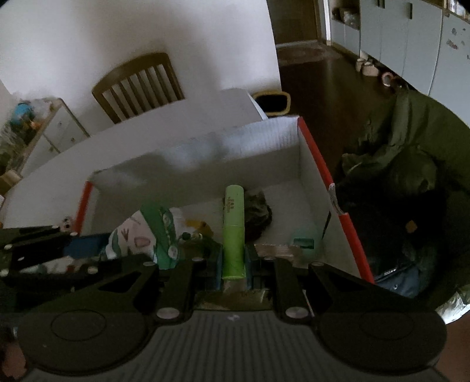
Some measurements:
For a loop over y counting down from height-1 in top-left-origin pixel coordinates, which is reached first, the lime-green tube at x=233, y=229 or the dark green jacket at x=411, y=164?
the lime-green tube
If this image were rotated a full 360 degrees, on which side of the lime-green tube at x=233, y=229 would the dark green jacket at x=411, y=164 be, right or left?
right
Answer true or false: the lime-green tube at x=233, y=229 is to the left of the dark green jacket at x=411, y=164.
true
